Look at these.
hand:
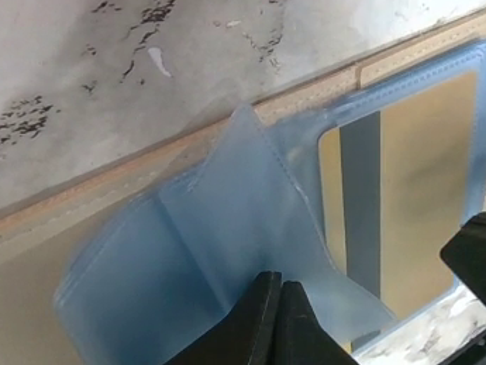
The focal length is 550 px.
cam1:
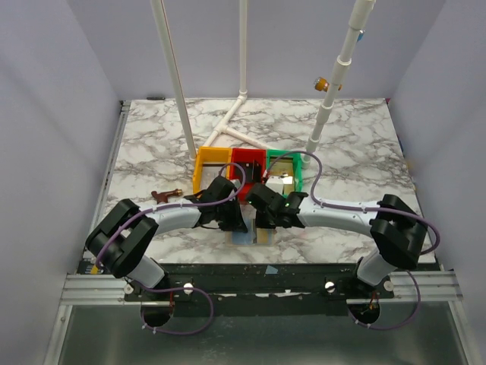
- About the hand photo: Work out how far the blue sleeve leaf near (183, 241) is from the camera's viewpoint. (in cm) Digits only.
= 12.8
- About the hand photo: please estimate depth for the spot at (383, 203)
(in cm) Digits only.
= 15.6
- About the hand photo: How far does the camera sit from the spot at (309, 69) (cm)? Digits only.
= 13.0
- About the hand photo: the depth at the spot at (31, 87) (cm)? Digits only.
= 10.1
